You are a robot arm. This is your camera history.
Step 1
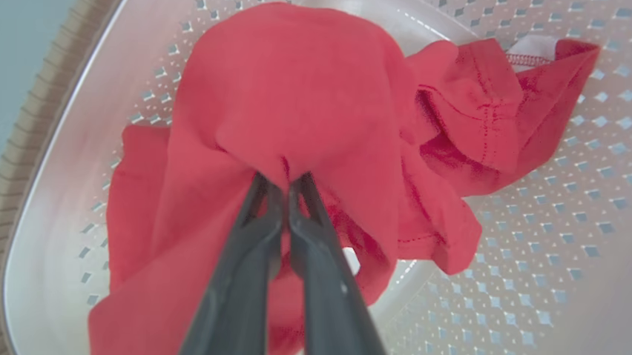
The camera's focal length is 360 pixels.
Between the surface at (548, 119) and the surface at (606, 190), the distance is 4.3 centimeters.
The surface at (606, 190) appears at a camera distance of 17.6 centimeters.
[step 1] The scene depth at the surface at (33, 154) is 14.1 centimeters.
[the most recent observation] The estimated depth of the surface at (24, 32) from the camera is 27.5 centimeters.
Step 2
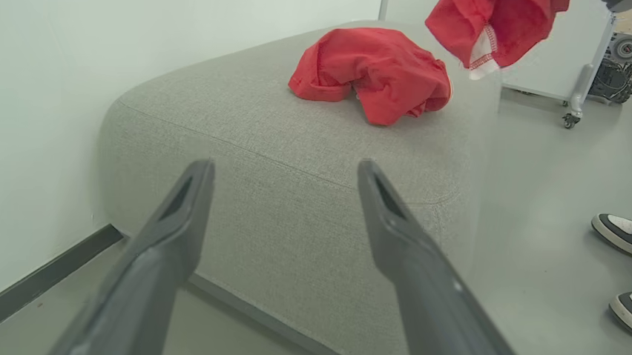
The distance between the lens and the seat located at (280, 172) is 42.7 centimeters.
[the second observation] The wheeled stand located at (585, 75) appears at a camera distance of 153.4 centimeters.
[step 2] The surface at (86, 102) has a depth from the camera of 54.5 centimeters.
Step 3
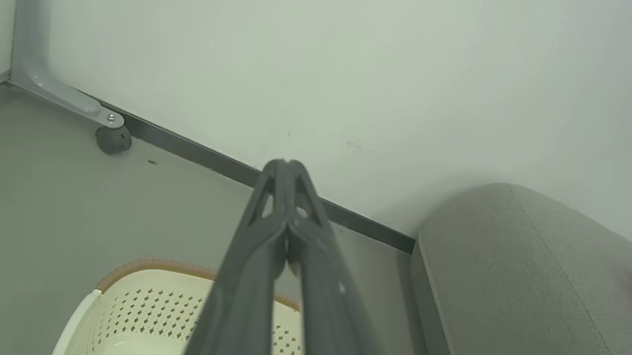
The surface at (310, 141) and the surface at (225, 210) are 22.8 centimeters apart.
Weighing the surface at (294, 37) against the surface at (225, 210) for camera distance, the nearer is the surface at (294, 37).
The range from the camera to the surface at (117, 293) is 39.8 centimeters.
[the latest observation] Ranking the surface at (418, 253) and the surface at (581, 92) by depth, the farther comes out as the surface at (418, 253).
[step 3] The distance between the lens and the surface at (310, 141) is 74.9 centimeters.
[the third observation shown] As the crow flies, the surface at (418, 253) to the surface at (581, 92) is 43.2 centimeters.
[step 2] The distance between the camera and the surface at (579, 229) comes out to 93.5 centimeters.
